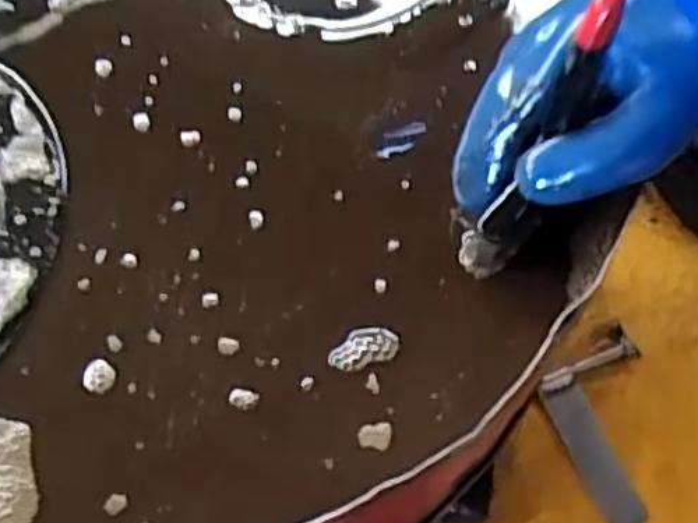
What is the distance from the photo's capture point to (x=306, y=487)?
1.346 feet

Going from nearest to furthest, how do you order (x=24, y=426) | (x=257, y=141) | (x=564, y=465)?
1. (x=24, y=426)
2. (x=257, y=141)
3. (x=564, y=465)

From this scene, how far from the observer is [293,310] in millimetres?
448

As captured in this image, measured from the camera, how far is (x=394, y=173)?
18.42 inches

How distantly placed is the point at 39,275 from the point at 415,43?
23.1 cm

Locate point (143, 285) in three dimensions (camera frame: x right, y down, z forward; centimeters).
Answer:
(-10.0, 1.1, 45.6)

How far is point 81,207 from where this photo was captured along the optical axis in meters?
0.476

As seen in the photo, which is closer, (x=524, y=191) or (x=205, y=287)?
(x=524, y=191)

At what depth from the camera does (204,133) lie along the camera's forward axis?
48.4 cm

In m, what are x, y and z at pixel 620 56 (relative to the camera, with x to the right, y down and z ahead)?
(0.118, -0.089, 0.374)

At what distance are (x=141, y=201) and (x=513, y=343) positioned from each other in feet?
0.668

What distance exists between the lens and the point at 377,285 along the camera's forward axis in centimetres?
44.4

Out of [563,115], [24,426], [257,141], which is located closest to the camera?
[563,115]

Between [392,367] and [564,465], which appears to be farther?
[564,465]

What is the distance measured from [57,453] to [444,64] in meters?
0.274

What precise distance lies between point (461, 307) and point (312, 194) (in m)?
0.099

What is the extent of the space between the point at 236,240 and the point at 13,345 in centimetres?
11.4

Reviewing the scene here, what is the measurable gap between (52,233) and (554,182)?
25.2 centimetres

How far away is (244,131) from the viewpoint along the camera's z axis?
1.591 feet

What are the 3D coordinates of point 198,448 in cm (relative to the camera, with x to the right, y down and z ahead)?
(-6.6, 8.3, 42.2)

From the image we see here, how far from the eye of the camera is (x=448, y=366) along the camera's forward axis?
1.402ft

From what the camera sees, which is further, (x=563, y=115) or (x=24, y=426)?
(x=24, y=426)

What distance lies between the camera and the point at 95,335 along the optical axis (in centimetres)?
44.8
